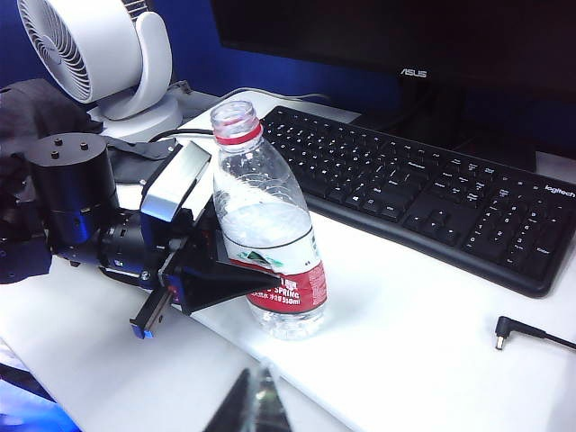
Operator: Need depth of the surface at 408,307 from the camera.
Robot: about 395 mm
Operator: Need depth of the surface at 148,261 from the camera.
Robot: about 315 mm
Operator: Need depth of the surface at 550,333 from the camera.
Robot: about 357 mm
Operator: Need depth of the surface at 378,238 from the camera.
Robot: about 469 mm
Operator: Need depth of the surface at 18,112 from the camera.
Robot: about 591 mm
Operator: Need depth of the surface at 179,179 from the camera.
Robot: about 278 mm
